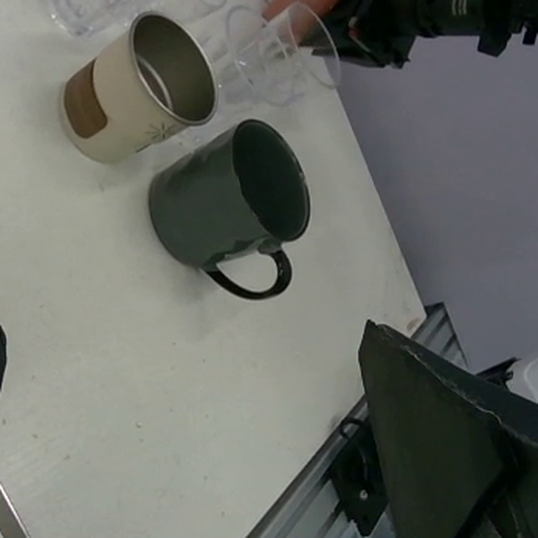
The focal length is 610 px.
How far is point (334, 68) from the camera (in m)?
0.60
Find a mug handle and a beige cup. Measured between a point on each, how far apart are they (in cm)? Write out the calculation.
Mug handle: pixel (284, 272), depth ≈ 42.0 cm
Beige cup: pixel (123, 117), depth ≈ 38.0 cm
Offset across the image ≈ 14.5 cm
Depth offset = 42.0 - 38.0 = 4.0 cm
Total distance = √(offset across the image² + depth offset²) = √(14.5² + 4.0²) = 15.0 cm
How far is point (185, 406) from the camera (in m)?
0.42
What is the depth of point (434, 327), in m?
0.79
